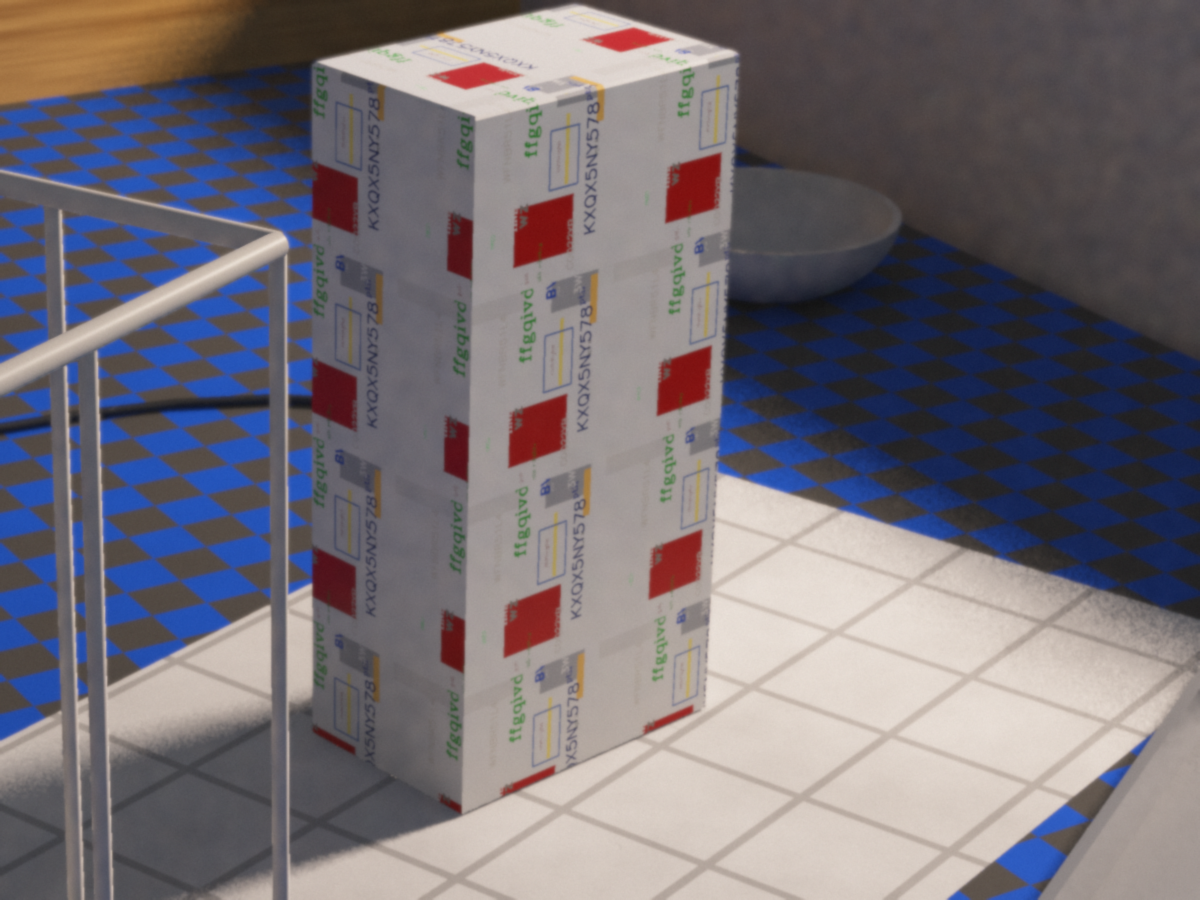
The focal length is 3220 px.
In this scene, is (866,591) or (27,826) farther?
(866,591)

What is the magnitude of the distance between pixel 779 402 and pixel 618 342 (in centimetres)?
28.1

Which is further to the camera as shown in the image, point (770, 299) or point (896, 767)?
point (770, 299)

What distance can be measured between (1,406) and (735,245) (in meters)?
0.296

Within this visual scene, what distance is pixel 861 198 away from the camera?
1.190 metres

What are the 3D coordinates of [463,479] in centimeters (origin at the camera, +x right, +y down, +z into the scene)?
(-3.3, 0.7, 77.0)

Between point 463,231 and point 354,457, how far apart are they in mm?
79

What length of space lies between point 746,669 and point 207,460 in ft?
0.693

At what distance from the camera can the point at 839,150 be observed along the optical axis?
1289mm

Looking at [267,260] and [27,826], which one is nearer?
[267,260]

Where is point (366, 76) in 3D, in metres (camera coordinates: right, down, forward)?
(-0.055, -0.088, 0.761)

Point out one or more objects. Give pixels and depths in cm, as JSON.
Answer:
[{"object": "box", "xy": [516, 393], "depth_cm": 77.1}]

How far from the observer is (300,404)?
1.049 m

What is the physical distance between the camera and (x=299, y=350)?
3.597ft

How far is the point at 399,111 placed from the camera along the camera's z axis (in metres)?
0.752

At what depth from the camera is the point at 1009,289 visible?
1.177 meters

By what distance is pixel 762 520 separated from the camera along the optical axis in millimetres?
978

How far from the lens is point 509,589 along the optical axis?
791 mm
